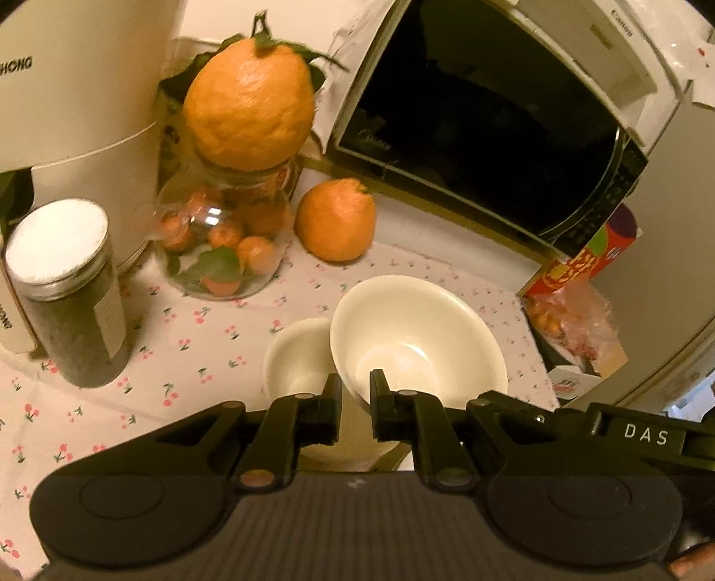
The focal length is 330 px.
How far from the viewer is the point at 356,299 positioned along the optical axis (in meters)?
0.198

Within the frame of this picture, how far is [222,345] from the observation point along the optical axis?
265 millimetres

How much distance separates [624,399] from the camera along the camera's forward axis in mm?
637

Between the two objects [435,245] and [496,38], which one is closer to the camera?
[496,38]

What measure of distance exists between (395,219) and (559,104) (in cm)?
28.9

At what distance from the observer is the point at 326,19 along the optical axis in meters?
0.365

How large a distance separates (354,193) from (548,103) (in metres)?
0.270

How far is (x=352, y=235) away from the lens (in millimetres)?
363

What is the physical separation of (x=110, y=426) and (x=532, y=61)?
532 mm

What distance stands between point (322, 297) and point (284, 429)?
27.9 centimetres

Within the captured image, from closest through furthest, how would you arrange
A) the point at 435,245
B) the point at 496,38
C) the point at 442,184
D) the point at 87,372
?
the point at 87,372
the point at 496,38
the point at 442,184
the point at 435,245

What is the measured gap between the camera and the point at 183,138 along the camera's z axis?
296 millimetres

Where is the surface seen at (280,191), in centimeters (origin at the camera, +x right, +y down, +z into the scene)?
(-7.1, -10.6, 29.6)

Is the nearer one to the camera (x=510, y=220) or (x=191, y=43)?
(x=191, y=43)

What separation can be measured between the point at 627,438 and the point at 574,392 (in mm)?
820

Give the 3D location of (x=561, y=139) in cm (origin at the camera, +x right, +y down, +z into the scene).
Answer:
(26.6, -21.4, 33.1)

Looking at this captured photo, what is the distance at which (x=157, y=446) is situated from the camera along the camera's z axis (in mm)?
63

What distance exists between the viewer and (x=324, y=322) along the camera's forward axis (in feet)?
0.819

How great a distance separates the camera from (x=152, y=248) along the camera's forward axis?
295 mm

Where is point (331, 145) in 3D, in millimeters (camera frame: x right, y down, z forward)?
(-31, -205, 392)

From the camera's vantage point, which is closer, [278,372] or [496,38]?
[278,372]

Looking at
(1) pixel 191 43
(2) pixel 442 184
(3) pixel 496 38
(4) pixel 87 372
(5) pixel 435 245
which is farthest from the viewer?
(5) pixel 435 245

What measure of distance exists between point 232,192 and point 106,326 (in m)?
0.141
